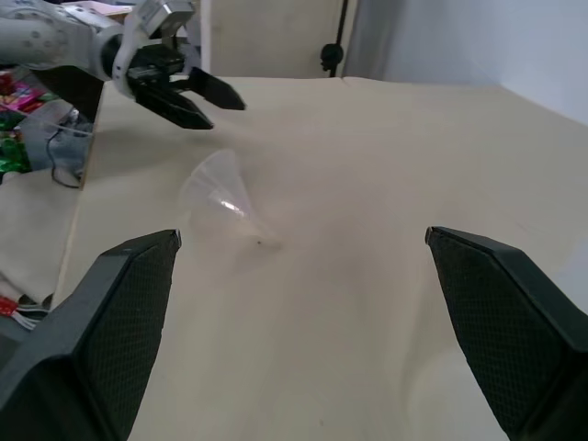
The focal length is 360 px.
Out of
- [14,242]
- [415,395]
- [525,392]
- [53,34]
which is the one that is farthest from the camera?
[14,242]

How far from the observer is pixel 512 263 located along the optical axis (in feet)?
0.233

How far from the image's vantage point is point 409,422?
183 mm

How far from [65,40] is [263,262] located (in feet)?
0.875

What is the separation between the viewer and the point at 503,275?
0.069 m

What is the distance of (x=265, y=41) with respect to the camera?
84.7 centimetres

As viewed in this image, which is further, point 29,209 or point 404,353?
point 29,209

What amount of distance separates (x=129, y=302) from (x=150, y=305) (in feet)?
0.034

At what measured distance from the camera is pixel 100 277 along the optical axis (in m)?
0.067

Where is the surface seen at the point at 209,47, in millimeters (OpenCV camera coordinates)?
(-178, -390, 811)

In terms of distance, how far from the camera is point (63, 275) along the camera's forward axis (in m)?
0.235

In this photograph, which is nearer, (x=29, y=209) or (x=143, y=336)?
(x=143, y=336)

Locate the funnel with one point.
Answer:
(220, 195)

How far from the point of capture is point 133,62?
1.058ft

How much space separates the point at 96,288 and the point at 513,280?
0.251 ft

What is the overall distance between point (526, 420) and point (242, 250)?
226 mm

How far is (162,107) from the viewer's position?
33.6 cm

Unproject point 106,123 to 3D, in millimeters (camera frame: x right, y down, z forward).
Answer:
(-213, -113, 419)
